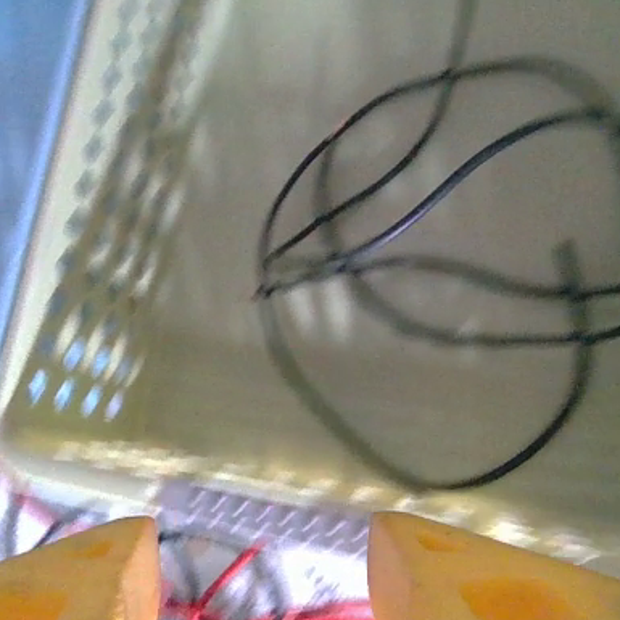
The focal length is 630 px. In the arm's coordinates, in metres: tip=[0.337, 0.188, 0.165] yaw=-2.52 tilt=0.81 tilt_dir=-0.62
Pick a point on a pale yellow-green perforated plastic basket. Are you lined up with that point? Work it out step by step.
Pale yellow-green perforated plastic basket: pixel (107, 258)
Where the gripper would land, going straight down: (349, 531)
Gap right in the picture ≈ -0.093 m
Gap up in the picture ≈ 0.099 m
Picture right, in the arm's axes = (cos(yaw), sin(yaw)) = (cos(-2.52), sin(-2.52)) = (-0.813, -0.582)
Picture up, in the arm's axes = (-sin(yaw), cos(yaw)) = (0.582, -0.813)
Move = gap right * picture right + gap up * picture up = -0.093 * (-0.813, -0.582) + 0.099 * (0.582, -0.813) = (0.133, -0.026) m
Target = tip + move = (0.337, 0.188) + (0.133, -0.026) = (0.470, 0.162) m
Length of the move = sqrt(0.133^2 + (-0.026)^2) = 0.136 m
Lined up (within 0.02 m)? 0.136 >= 0.02, so no
